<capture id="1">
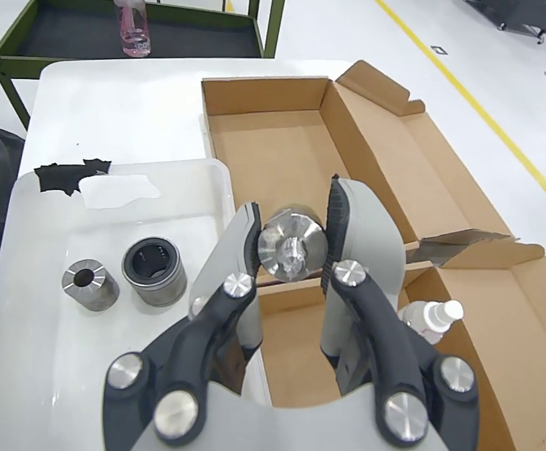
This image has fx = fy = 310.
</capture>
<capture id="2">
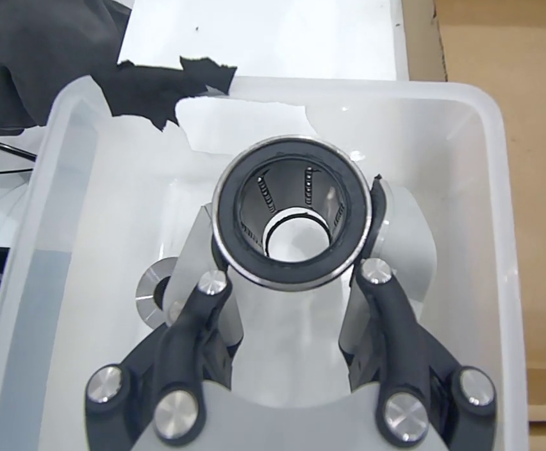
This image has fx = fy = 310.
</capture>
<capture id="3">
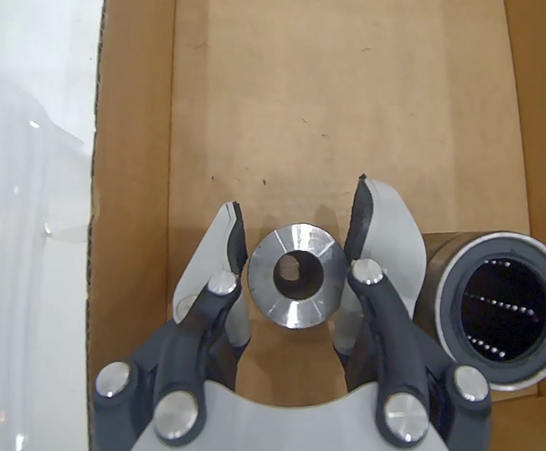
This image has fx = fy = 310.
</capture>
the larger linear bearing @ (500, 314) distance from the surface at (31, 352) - 22.3 centimeters
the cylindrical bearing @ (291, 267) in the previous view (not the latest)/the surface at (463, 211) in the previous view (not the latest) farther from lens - The surface at (463, 211) in the previous view (not the latest)
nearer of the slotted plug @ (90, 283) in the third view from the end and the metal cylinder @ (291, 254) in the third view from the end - The metal cylinder
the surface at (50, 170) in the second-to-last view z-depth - 13.7 centimeters
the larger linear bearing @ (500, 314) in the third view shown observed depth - 10.5 centimeters
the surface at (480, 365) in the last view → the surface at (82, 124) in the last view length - 21.4 centimeters
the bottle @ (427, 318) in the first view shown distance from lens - 25.4 centimeters
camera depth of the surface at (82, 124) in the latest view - 17.3 centimeters
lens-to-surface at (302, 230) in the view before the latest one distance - 21.4 centimeters
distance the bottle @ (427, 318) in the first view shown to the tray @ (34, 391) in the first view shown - 36.0 centimeters
